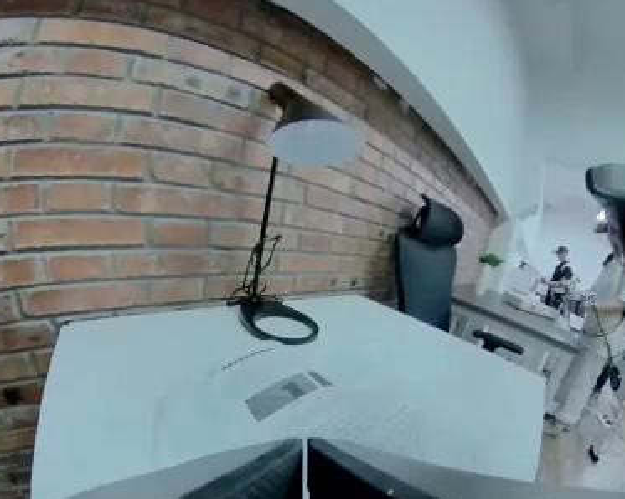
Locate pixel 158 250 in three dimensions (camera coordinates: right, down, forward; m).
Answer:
(-0.299, -0.010, 0.455)

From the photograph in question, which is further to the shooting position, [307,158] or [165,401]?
[307,158]

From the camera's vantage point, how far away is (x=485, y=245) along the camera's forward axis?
214.3 cm

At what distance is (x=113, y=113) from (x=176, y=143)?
128 mm

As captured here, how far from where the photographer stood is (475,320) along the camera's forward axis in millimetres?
1108

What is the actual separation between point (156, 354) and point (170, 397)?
10.6 cm

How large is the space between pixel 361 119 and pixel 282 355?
72.0cm

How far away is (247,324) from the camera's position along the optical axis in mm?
455

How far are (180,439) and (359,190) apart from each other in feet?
2.598

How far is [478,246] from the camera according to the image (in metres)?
1.993

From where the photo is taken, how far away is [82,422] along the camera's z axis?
0.157 m

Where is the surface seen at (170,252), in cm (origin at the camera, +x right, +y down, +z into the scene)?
(-28.3, -0.5, 47.2)

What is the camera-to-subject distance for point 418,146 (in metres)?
1.020

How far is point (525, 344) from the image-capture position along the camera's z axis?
3.018 ft

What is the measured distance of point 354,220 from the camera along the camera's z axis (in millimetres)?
833

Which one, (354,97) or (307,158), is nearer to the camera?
(307,158)

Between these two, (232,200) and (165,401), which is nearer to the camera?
(165,401)
